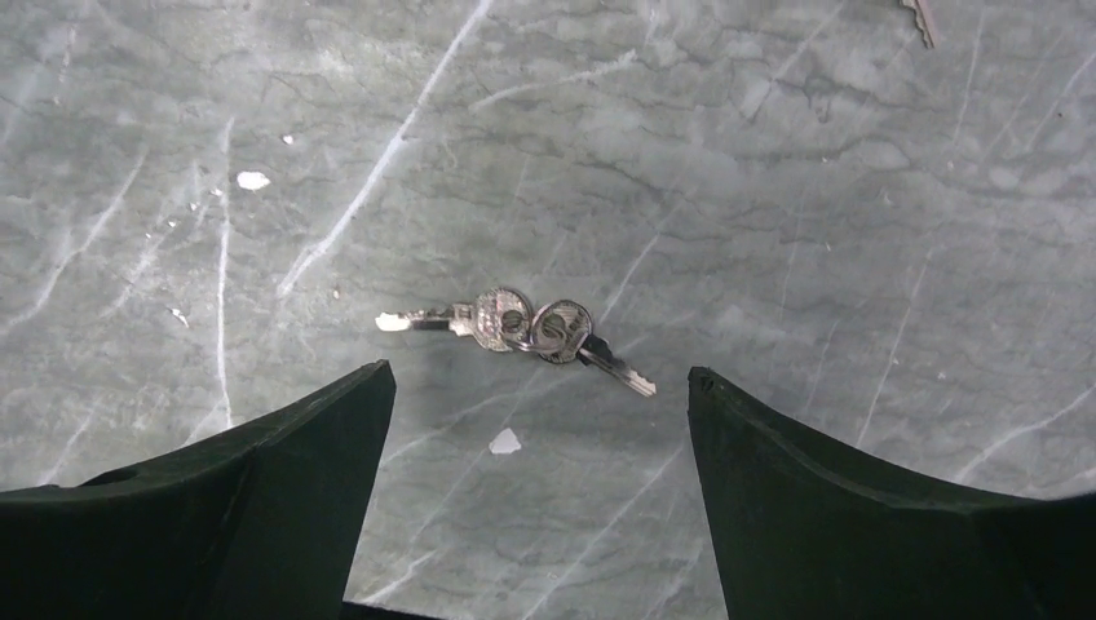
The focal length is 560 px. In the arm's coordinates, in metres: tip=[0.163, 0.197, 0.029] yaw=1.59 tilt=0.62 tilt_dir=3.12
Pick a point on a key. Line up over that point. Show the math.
Key: pixel (561, 330)
Spot straight below the gripper: (537, 350)
Gap right in the picture ≈ 0.007 m
Gap up in the picture ≈ 0.007 m
Picture right, in the arm's axes = (cos(yaw), sin(yaw)) = (cos(1.59), sin(1.59)) = (-0.019, 1.000)
Picture up, in the arm's axes = (-sin(yaw), cos(yaw)) = (-1.000, -0.019)
Move = gap right × picture right + gap up × picture up = 0.007 × (-0.019, 1.000) + 0.007 × (-1.000, -0.019) = (-0.007, 0.007) m
Target = tip + move = (0.163, 0.197) + (-0.007, 0.007) = (0.156, 0.204) m
Distance to move = √((-0.007)² + 0.007²) = 0.010 m
Lined up before moving (within 0.02 m)? 0.010 < 0.02, so yes
